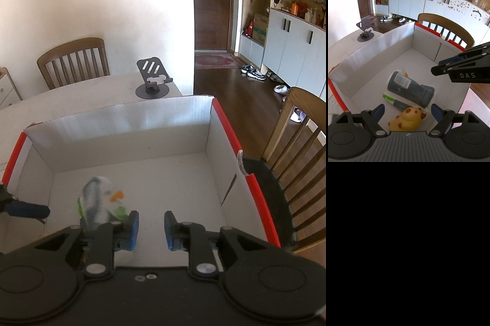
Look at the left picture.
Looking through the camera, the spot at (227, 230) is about 8.7 cm away.
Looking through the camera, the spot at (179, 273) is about 5.7 cm away.
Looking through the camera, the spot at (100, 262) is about 5.9 cm away.
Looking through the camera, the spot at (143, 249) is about 23.5 cm away.
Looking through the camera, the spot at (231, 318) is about 3.5 cm away.
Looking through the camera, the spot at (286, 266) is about 5.2 cm away.
